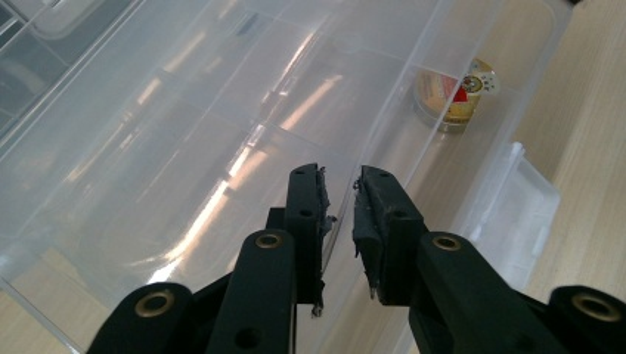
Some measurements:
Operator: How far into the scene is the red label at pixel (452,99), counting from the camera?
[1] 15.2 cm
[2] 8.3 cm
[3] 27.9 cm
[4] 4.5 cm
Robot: 3
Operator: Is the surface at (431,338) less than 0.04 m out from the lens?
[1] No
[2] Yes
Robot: 1
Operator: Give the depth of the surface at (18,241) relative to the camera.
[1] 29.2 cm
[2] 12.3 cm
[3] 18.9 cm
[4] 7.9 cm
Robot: 1
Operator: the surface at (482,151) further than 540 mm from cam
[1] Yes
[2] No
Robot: 2
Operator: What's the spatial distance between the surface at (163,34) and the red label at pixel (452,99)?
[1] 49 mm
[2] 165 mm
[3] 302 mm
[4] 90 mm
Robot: 3
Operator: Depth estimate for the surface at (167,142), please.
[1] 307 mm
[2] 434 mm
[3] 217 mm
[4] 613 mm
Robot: 1
